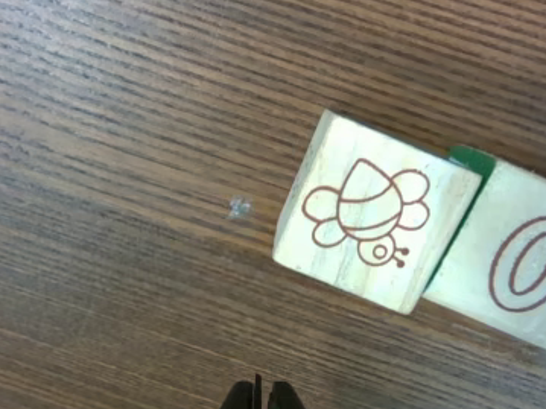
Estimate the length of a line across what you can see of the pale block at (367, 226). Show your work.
Real size ≈ 2.9 cm
Edge pixels: (341, 288), (403, 144)
Size in pixels = sqrt((403 - 341)^2 + (288 - 144)^2) = 157 px
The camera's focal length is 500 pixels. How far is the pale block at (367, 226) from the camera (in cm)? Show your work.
Distance from the camera = focal length * real size / size in pixels = 500 * 2.9 / 157 = 9.2 cm
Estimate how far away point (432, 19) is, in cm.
10.9
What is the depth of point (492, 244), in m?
0.09
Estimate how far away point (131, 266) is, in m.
0.13
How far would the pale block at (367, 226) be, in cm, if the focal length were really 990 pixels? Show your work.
Distance from the camera = focal length * real size / size in pixels = 990 * 2.9 / 157 = 18.3 cm
